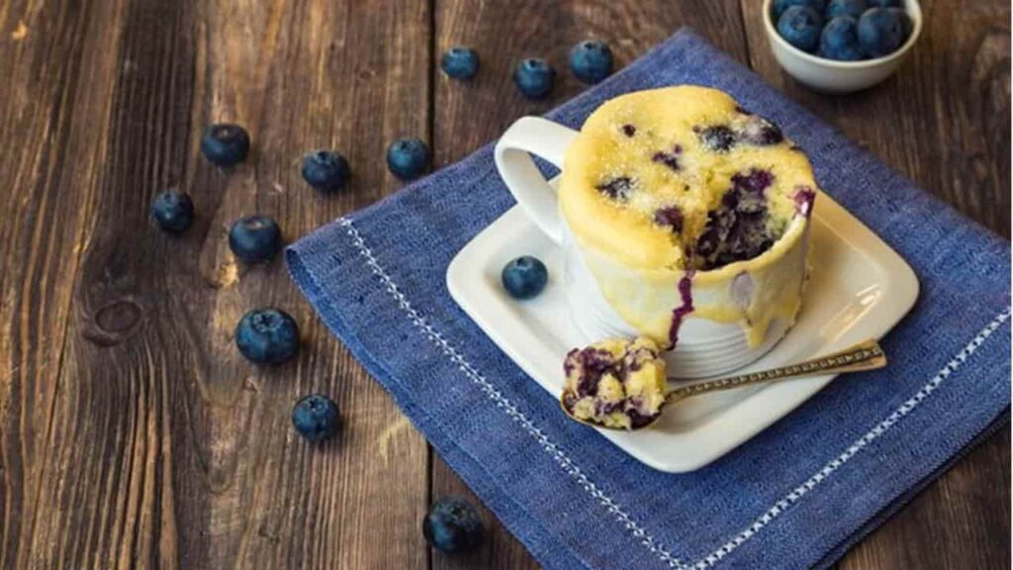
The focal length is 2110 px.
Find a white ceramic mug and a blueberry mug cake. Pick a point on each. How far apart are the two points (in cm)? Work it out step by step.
White ceramic mug: pixel (581, 284), depth: about 62.7 cm
Blueberry mug cake: pixel (689, 213), depth: about 59.7 cm
Offset in the image plane: about 3.6 cm
Depth offset = 62.7 - 59.7 = 3.0 cm
Distance = sqrt(offset in the image plane^2 + depth offset^2) = sqrt(3.6^2 + 3.0^2) = 4.7 cm
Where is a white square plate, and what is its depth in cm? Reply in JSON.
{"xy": [710, 417], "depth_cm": 62.0}
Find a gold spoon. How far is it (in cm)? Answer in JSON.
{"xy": [808, 367], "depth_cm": 62.4}
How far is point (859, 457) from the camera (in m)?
0.63
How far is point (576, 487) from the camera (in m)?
0.62
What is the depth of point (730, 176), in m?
0.61
